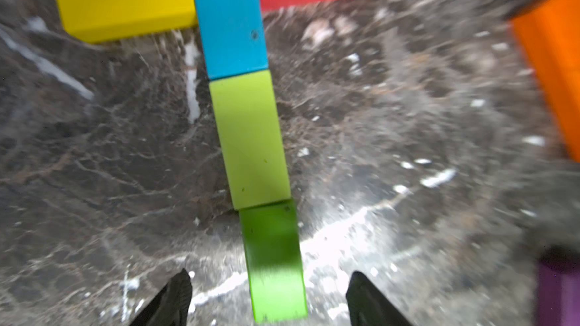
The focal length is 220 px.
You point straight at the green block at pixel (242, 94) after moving 0.4 in left and 2.5 in up.
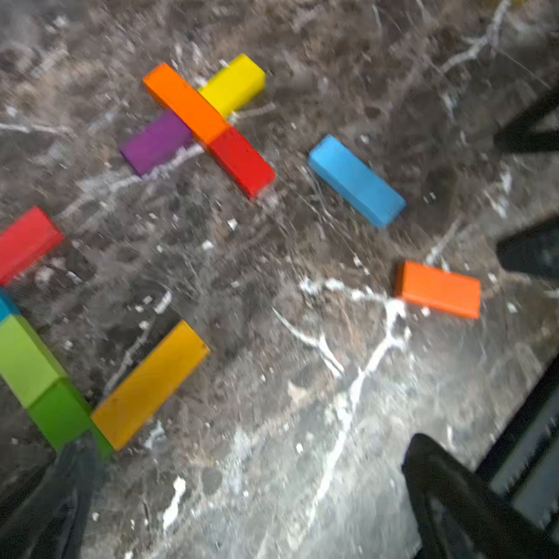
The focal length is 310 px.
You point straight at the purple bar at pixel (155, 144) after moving 3.1 in left and 2.2 in up.
